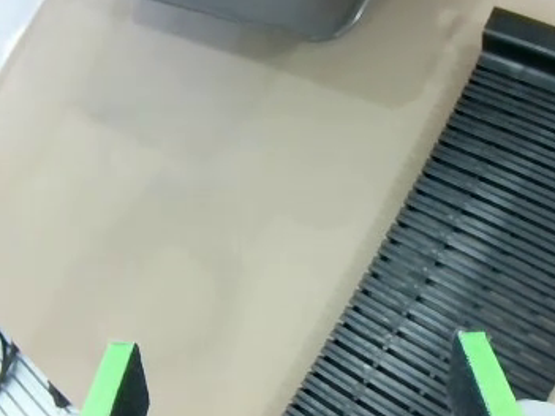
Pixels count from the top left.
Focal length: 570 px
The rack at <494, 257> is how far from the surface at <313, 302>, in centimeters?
16.2 centimeters.

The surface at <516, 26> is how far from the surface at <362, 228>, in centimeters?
22.4 centimeters.

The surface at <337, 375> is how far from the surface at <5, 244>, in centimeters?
46.5 centimeters.

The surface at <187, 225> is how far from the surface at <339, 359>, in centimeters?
21.5 centimeters.

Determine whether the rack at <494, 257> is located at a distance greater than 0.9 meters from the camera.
No.

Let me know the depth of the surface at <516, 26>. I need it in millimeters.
447 millimeters.

